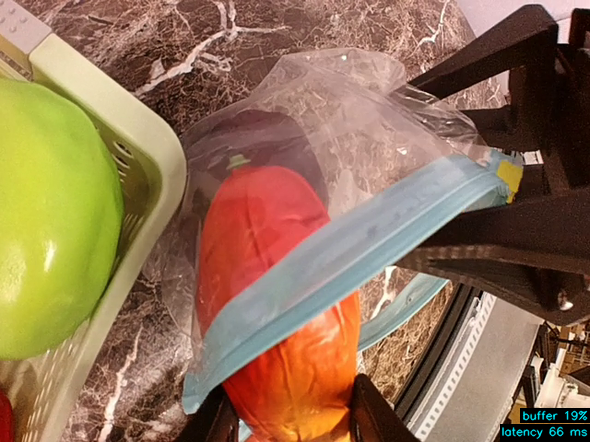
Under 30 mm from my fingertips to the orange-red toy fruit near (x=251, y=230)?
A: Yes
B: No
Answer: B
